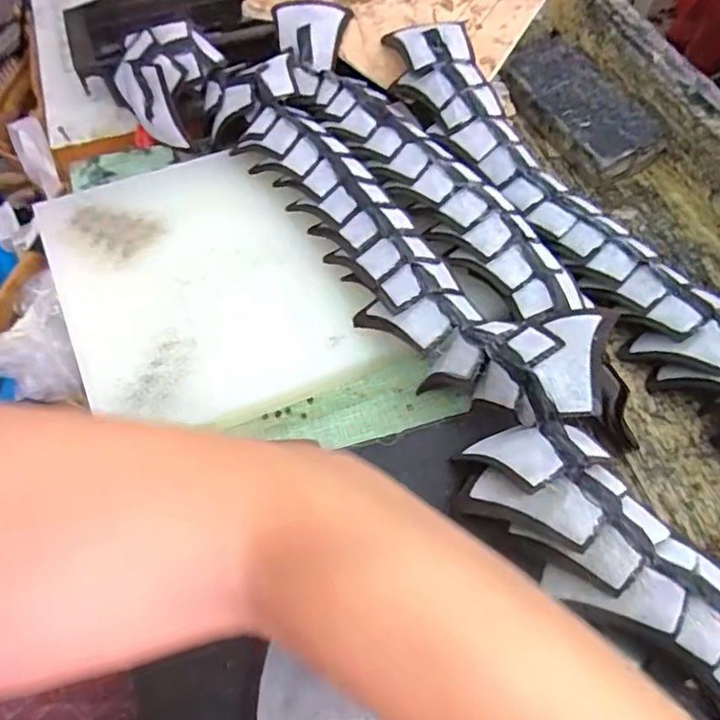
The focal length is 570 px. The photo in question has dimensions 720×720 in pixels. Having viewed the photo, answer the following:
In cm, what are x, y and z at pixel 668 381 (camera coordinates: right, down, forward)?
(22.7, 1.6, 42.0)

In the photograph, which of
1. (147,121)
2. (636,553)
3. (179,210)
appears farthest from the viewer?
(147,121)

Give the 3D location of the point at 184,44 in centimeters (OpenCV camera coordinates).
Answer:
(-15.6, -28.0, 51.3)

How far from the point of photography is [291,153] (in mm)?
467

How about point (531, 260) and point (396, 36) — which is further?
point (396, 36)

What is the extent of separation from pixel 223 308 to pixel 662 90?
1.435 ft

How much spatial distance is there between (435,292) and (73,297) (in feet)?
0.865

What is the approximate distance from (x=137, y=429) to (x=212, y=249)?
0.304 metres

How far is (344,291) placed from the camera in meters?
0.434

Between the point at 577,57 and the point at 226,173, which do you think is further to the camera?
the point at 577,57

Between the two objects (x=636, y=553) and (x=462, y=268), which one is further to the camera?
(x=462, y=268)

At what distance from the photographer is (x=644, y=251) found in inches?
17.50

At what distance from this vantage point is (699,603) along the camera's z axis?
285 millimetres

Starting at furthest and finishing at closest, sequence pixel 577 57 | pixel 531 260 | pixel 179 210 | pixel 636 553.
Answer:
pixel 577 57
pixel 179 210
pixel 531 260
pixel 636 553

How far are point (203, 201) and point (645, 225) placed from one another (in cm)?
39.4

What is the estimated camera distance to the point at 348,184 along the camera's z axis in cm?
44.0

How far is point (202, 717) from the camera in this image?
0.931 feet

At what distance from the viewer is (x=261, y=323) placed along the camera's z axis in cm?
42.2

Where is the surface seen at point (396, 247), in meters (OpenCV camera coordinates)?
(0.026, -0.079, 0.402)

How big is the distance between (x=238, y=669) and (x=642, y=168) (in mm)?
546

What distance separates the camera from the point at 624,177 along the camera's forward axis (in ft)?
1.801

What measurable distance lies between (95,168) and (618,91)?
0.498 meters

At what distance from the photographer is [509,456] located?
31.7 cm
